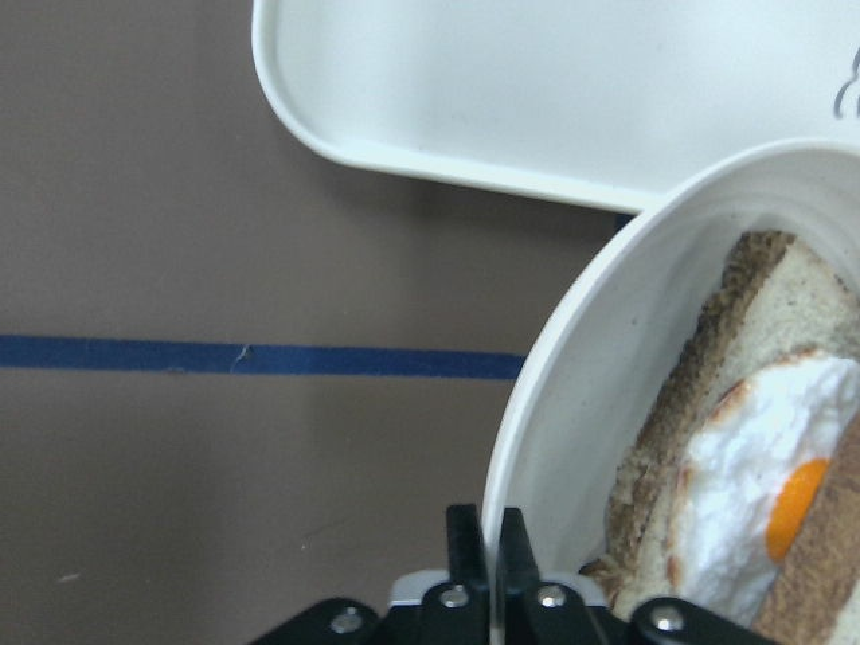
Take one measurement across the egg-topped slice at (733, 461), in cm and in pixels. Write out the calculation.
Real size: about 3.3 cm
Edges: (690, 440), (811, 500)
Apparent size = sqrt((811 - 690)^2 + (500 - 440)^2) = 135 px
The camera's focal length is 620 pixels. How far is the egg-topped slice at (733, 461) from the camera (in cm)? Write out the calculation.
Depth = focal length * real size / apparent size = 620 * 3.3 / 135 = 15.2 cm
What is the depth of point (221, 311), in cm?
20.3
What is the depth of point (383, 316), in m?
0.219
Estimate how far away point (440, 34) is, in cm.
20.7
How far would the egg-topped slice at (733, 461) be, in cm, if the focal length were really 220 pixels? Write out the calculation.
Depth = focal length * real size / apparent size = 220 * 3.3 / 135 = 5.4 cm
